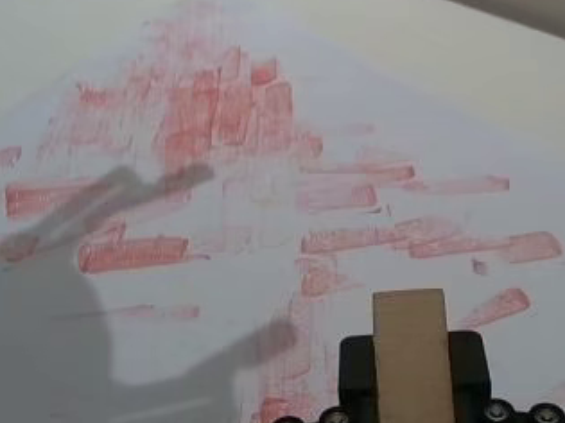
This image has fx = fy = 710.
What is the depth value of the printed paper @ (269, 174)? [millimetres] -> About 296mm from the camera.
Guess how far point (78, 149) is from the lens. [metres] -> It's 0.320m away.
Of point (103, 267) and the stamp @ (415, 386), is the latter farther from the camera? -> no
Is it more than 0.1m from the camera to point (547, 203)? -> yes
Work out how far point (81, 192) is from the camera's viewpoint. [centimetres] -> Close to 30.3cm.
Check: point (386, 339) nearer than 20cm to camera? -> yes
